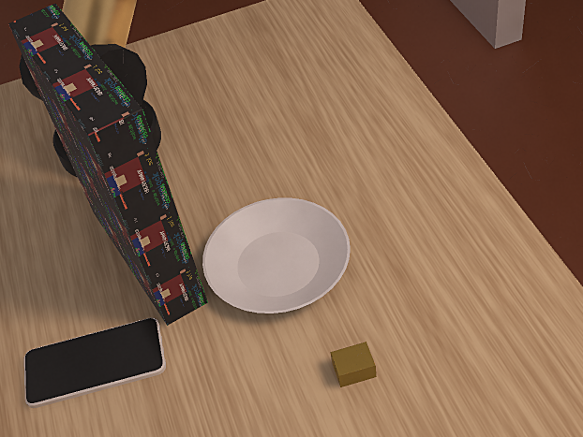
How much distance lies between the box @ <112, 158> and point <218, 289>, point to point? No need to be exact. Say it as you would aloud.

Twenty-three centimetres.

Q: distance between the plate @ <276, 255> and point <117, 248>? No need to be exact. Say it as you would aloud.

Nineteen centimetres.

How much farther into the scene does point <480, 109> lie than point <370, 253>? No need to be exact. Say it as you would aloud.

One hundred fourteen centimetres.

